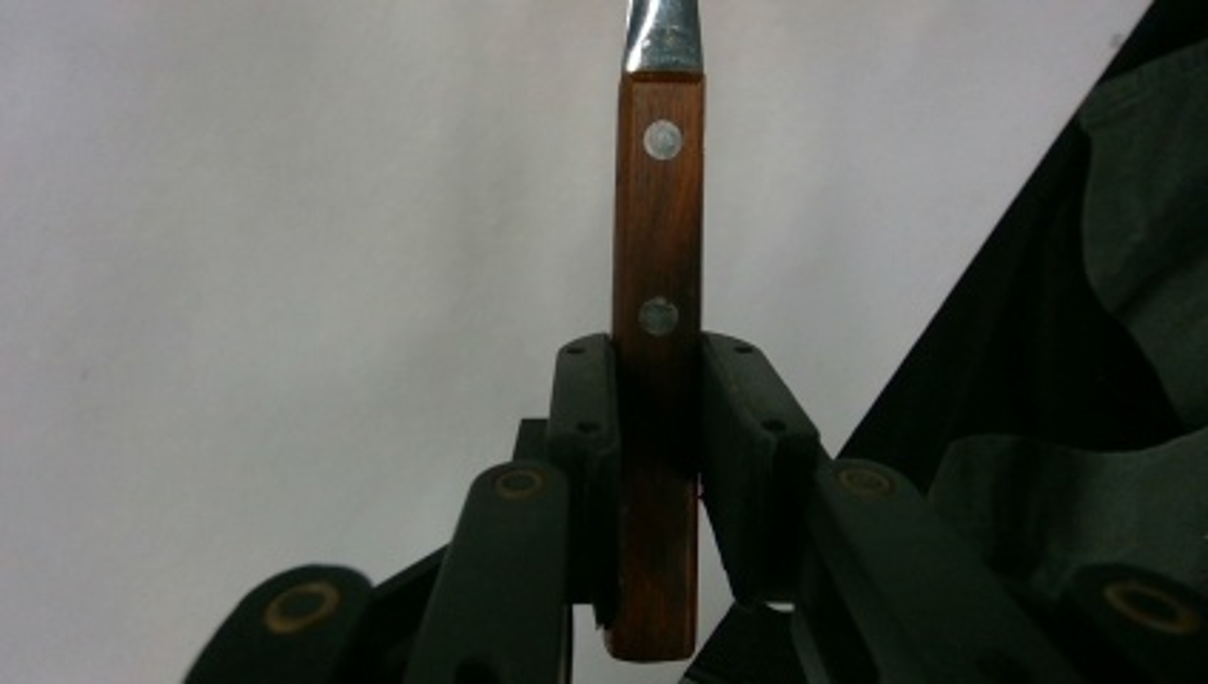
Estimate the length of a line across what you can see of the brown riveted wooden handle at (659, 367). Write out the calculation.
True size ≈ 1.1 cm
Edges: (620, 366), (697, 368)
Size in the image = √((697 − 620)² + (368 − 366)²) = 77 px
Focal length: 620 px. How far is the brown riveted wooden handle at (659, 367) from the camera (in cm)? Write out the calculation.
Depth = focal length × true size / size in the image = 620 × 1.1 / 77 = 8.9 cm
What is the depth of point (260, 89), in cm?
12.8
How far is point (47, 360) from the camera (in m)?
0.129
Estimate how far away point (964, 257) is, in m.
0.156
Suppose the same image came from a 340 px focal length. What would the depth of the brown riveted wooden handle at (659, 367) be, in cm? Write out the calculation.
Depth = focal length × true size / size in the image = 340 × 1.1 / 77 = 4.9 cm
